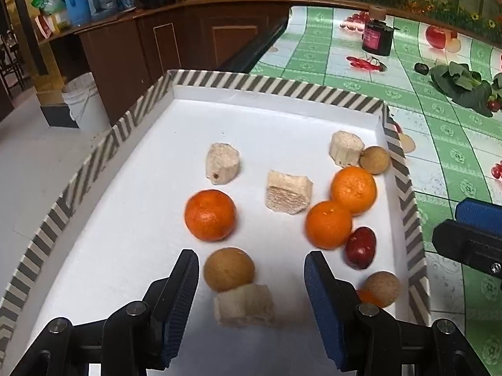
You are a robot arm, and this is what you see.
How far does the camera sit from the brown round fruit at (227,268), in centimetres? about 14 cm
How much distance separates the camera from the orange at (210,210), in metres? about 0.16 m
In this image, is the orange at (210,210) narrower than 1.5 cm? no
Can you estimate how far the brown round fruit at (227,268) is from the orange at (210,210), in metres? about 0.04 m
